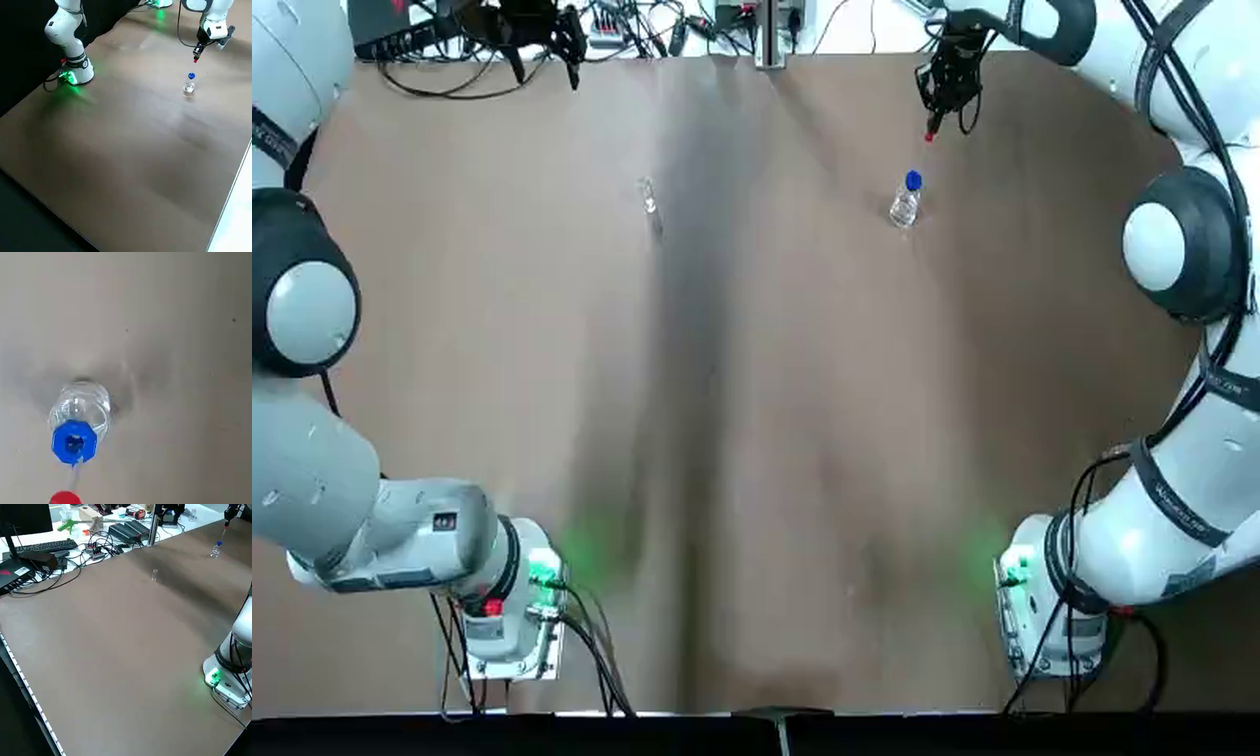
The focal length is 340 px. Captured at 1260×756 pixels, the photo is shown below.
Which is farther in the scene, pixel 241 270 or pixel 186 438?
pixel 186 438

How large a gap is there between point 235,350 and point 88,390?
0.15 m

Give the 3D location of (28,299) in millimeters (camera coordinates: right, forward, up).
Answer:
(-96, 331, 77)

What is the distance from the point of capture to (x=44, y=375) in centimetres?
34.9

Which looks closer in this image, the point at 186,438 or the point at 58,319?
the point at 58,319

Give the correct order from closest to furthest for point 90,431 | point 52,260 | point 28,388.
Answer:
point 90,431, point 52,260, point 28,388

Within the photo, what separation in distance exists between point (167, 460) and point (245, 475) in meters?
0.09

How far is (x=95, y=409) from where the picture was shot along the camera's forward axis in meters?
0.30

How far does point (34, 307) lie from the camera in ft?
1.09

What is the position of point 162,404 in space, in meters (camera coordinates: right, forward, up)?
(0.037, 0.360, -0.028)

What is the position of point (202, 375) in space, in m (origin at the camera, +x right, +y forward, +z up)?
(0.076, 0.354, 0.002)

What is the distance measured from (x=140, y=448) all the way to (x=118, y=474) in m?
0.04

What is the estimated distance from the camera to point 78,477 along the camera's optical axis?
14.82 inches

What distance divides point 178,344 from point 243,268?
87mm

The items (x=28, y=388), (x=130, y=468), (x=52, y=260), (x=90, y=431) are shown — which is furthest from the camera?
(x=130, y=468)

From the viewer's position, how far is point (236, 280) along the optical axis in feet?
1.10

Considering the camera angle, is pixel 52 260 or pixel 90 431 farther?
pixel 52 260

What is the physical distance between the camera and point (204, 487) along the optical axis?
0.38m

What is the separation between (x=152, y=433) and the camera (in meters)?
0.37

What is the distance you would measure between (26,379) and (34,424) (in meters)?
0.05

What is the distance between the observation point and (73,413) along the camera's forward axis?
0.28m

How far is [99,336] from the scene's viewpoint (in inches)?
13.46

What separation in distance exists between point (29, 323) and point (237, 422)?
0.771 feet
